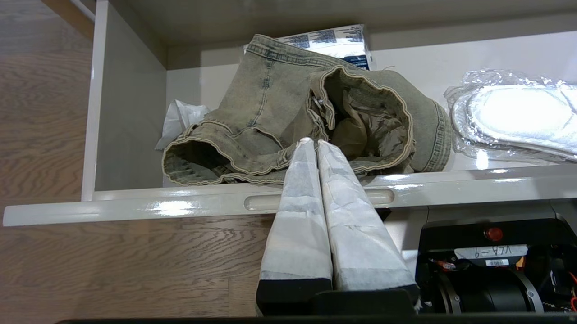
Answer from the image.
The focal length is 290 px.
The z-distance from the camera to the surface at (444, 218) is 56.5 cm.
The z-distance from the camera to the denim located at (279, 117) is 43.0 cm.
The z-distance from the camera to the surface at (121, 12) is 38.3 cm.
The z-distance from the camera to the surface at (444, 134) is 40.2 cm.
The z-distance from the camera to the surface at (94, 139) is 34.4 cm.
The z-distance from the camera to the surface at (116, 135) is 37.2 cm.
